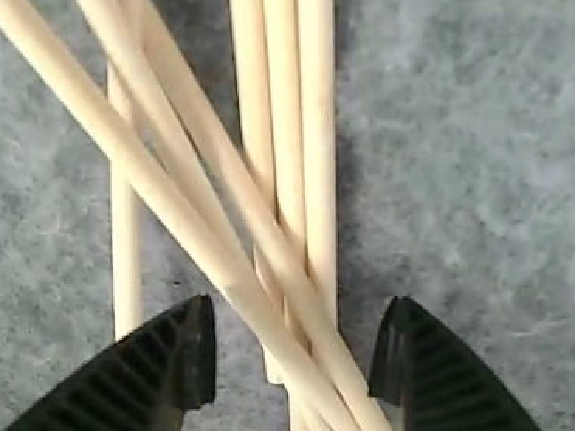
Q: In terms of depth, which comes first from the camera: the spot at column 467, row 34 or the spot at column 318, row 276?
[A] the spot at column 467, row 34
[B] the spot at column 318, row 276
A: [A]
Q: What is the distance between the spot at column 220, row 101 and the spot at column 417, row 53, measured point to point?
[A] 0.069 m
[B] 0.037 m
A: [B]
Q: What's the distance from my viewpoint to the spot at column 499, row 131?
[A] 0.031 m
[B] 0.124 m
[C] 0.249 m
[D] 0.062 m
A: [B]
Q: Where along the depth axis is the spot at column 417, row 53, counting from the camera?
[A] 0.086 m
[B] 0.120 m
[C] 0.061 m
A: [B]
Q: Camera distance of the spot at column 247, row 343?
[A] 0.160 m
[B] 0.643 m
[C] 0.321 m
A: [A]
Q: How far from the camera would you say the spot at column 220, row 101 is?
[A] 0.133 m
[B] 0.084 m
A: [A]
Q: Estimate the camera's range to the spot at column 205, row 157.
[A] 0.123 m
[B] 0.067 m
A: [A]
